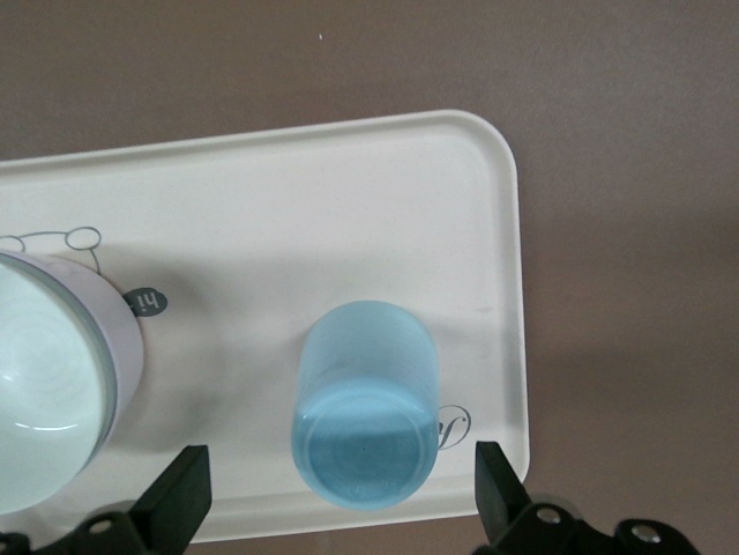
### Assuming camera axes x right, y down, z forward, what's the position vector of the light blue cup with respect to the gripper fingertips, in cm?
(0.8, -1.1, -0.4)

